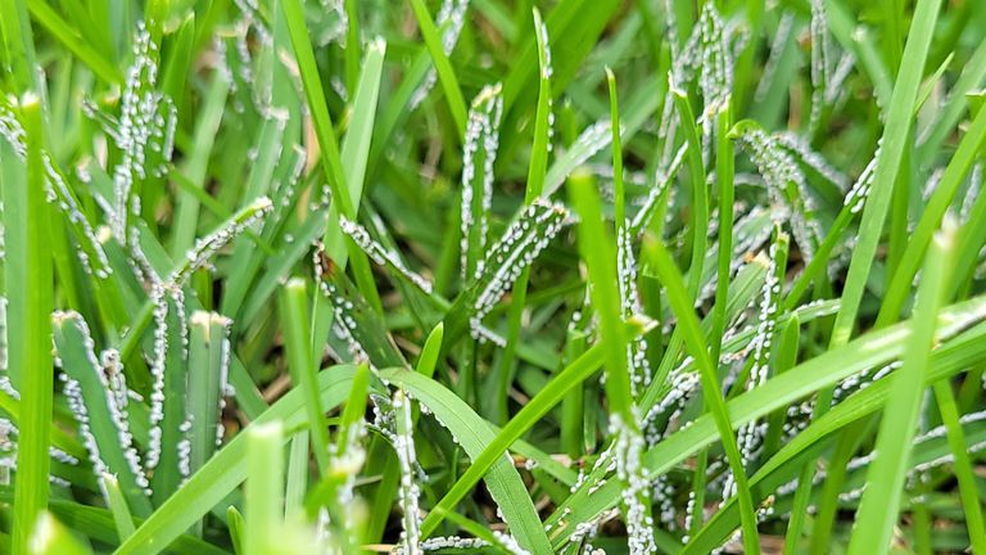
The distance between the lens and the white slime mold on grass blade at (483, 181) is 17.6 cm.
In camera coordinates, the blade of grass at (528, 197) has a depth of 16.9 cm.
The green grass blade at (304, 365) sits 13.7 cm from the camera.
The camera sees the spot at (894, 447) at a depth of 12.7 cm.
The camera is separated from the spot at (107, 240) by 17.2 cm.
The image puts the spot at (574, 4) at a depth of 18.9 cm.
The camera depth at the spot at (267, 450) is 11.7 cm.
